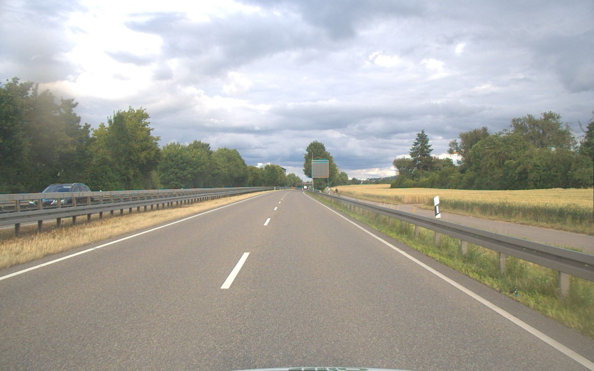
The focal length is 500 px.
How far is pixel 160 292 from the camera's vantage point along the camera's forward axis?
7155mm

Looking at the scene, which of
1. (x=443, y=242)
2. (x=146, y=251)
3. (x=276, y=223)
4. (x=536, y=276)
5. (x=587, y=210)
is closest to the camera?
(x=536, y=276)

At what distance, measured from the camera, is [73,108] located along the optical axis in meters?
46.8

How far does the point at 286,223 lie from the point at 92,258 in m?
10.8

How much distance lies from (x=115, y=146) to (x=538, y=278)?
54815 millimetres

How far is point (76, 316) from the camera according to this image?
5.72m

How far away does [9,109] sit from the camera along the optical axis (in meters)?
34.8

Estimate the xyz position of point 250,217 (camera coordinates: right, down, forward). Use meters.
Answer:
(-2.48, 1.60, 24.15)

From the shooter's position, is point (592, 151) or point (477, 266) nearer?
point (477, 266)

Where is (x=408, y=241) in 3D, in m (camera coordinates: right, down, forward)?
(2.94, 1.56, 13.80)

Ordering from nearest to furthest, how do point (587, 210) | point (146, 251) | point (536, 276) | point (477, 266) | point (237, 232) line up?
point (536, 276), point (477, 266), point (146, 251), point (237, 232), point (587, 210)

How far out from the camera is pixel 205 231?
1660 cm

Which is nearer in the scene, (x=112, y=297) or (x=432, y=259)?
(x=112, y=297)

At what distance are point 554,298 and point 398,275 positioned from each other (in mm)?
2467

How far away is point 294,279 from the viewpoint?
8149 mm

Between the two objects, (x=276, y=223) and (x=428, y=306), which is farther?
(x=276, y=223)

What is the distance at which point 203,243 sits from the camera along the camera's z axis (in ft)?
42.6

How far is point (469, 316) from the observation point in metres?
5.94

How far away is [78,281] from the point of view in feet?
26.2

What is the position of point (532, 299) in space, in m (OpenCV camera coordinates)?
(3.10, 1.50, 6.70)

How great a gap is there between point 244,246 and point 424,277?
5395 millimetres

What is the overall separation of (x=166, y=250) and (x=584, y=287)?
8.44m

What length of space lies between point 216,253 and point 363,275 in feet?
13.2
